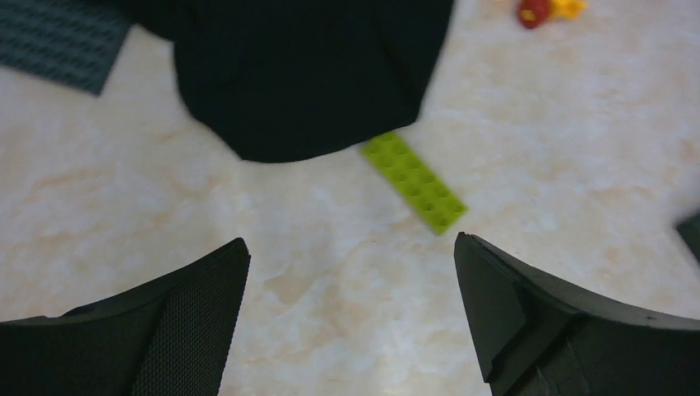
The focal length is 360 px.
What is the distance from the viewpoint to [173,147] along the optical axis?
31.1 cm

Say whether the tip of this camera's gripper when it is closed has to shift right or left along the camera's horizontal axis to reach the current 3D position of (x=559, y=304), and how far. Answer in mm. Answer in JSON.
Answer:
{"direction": "right", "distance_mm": 45}

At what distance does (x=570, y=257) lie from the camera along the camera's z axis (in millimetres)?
285

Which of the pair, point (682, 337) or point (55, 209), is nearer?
point (682, 337)

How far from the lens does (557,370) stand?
0.076 metres

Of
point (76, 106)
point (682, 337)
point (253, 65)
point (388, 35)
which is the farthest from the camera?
point (76, 106)

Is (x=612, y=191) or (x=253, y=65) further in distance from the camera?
(x=612, y=191)

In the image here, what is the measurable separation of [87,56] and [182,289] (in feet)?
1.120

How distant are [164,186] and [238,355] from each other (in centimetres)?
15.5

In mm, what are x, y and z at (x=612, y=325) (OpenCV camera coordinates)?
(44, 22, 60)

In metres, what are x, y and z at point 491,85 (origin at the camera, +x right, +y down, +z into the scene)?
(0.119, -0.099, 0.312)

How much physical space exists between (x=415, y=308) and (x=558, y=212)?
0.142m

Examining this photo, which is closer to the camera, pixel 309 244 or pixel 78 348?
pixel 78 348

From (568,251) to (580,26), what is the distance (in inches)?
8.01

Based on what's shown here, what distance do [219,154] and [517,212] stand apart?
0.839 ft

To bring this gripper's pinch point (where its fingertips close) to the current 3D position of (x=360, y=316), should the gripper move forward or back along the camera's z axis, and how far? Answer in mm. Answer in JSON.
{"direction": "forward", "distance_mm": 133}

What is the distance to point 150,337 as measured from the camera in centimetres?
7.6

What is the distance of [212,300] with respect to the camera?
109 millimetres

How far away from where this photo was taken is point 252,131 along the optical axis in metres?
0.274

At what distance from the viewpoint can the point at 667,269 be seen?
0.281m

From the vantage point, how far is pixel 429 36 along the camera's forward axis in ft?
0.997

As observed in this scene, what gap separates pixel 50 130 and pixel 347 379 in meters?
0.338

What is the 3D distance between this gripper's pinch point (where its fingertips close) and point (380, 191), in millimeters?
153

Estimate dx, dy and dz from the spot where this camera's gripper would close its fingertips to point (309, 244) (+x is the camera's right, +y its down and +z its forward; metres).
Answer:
(-0.038, 0.019, 0.144)

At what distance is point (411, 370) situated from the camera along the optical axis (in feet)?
0.899

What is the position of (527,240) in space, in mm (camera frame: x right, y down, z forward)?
(140, 34, 288)

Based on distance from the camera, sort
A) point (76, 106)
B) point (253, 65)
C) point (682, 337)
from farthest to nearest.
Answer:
point (76, 106)
point (253, 65)
point (682, 337)
